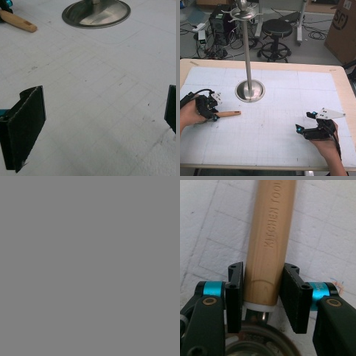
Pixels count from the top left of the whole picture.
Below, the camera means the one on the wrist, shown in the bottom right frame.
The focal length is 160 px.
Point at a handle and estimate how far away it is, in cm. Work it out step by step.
Position in the image: (270, 235)
Endpoints: (250, 238), (287, 244)
Apparent size = √((287 − 250)² + (244 − 238)²) = 37 px
Real size ≈ 1.9 cm
Distance from the camera = focal length × real size ÷ apparent size = 160 × 1.9 ÷ 37 = 8.2 cm
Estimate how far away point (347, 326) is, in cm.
5.3
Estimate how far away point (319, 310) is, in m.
0.067
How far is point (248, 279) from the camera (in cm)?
8.1
